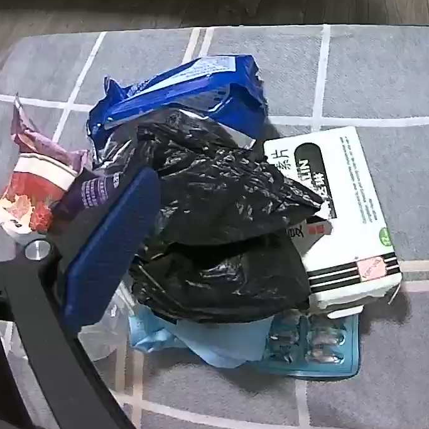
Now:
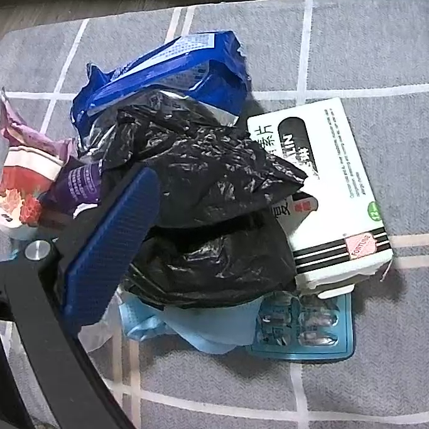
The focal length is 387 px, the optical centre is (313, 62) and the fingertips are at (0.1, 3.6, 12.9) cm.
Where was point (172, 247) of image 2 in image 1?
[189, 263]
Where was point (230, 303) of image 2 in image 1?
[244, 319]
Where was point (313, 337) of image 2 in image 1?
[320, 355]
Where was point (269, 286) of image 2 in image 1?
[284, 304]
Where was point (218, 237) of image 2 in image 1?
[235, 255]
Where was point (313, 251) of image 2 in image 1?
[325, 272]
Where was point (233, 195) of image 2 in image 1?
[250, 215]
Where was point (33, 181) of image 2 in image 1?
[44, 189]
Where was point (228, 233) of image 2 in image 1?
[245, 253]
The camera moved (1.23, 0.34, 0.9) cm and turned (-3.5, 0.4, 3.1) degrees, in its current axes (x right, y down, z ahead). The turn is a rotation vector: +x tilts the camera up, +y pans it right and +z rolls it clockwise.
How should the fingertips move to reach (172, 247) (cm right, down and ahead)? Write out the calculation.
In image 1: (189, 263)
Lens distortion: too large to triangulate
Estimated depth ≈ 17.8 cm
Right of the camera ≈ -7.5 cm
Down from the camera ≈ 9.8 cm
From the fingertips = (right, down, depth) - fingertips = (-7.5, 9.8, 17.8) - (0.1, 3.6, 12.9) = (-7.6, 6.2, 4.9) cm
Is that point where the fingertips would close? no
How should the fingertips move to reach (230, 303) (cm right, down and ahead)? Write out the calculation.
In image 1: (244, 319)
Lens distortion: too large to triangulate
Estimated depth ≈ 16.2 cm
Right of the camera ≈ -4.2 cm
Down from the camera ≈ 11.9 cm
From the fingertips = (right, down, depth) - fingertips = (-4.2, 11.9, 16.2) - (0.1, 3.6, 12.9) = (-4.3, 8.3, 3.3) cm
Is that point where the fingertips would close? no
